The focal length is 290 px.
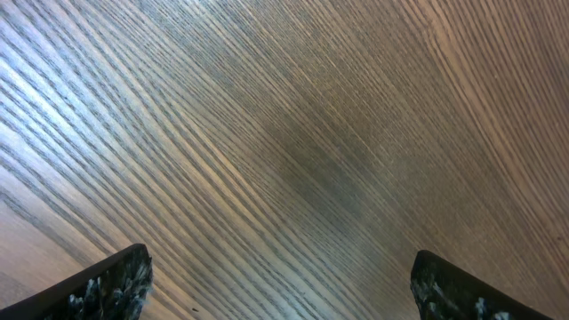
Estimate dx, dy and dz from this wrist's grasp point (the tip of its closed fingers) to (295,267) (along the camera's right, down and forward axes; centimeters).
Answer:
(0.8, 3.6, 9.4)

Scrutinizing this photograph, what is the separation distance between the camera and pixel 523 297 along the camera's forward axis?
0.22 meters

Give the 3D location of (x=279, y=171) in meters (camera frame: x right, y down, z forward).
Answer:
(-0.003, 0.006, 0.167)

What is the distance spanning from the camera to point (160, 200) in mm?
166

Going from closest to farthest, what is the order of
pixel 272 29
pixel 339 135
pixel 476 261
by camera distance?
pixel 272 29 → pixel 339 135 → pixel 476 261

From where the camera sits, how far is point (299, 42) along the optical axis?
146 millimetres

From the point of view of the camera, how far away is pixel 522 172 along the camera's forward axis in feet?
0.59

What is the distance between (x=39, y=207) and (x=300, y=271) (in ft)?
0.52

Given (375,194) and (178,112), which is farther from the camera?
(375,194)

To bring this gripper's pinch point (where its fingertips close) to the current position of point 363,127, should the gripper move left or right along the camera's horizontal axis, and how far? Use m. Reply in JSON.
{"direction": "right", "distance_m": 0.045}

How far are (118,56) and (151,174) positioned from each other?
2.48 inches

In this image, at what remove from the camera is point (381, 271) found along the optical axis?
0.643 feet

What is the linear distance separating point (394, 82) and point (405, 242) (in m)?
0.10

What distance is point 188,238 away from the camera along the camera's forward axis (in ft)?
0.58

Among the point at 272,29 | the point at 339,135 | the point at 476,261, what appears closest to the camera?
the point at 272,29

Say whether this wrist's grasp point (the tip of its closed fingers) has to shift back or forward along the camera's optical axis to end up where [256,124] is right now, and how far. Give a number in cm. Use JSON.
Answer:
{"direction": "forward", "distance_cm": 6.2}

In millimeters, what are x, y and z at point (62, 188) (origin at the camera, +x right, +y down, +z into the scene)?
(-124, 15, 159)

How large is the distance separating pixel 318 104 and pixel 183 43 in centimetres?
7.5

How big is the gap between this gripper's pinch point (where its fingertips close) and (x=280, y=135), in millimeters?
81

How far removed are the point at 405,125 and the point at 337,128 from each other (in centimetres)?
4.0

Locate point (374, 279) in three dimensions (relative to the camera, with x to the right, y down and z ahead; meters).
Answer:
(0.062, 0.082, 0.198)

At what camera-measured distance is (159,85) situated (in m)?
0.15

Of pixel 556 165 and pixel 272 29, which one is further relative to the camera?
pixel 556 165

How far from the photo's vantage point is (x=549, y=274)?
0.691ft

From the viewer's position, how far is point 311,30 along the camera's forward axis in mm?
144

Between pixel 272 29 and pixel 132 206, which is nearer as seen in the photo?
pixel 272 29

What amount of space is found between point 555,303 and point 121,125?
328 millimetres
